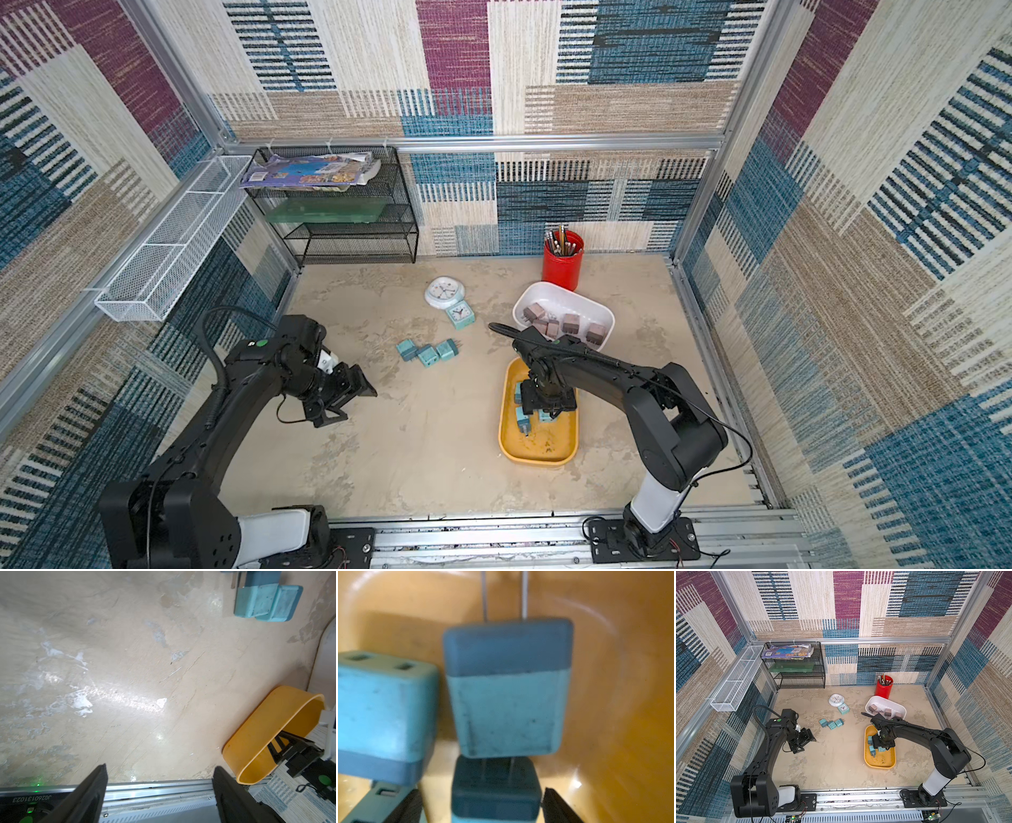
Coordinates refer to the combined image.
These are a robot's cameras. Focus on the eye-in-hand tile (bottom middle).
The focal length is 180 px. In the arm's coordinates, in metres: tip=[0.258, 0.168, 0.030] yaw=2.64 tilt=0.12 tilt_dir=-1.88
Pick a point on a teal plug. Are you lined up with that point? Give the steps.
Teal plug: at (493, 818)
Going straight down, the gripper lands at: (484, 802)
Gap right in the image ~ 0.004 m
Gap up in the image ~ 0.006 m (measured parallel to the ground, though from here the point appears below the landing spot)
Image right, in the arm's axes = (cos(yaw), sin(yaw)) = (cos(2.64), sin(2.64)) = (-0.877, 0.481)
Image up, in the arm's axes = (-sin(yaw), cos(yaw)) = (-0.481, -0.877)
Move = gap right * image right + gap up * image up = 0.004 * (-0.877, 0.481) + 0.006 * (-0.481, -0.877) = (-0.006, -0.003) m
Target = tip + move = (0.258, 0.168) + (-0.006, -0.003) = (0.252, 0.165) m
Length of the move = sqrt((-0.006)**2 + (-0.003)**2) = 0.007 m
Lined up (within 0.02 m)? 0.007 < 0.02, so yes
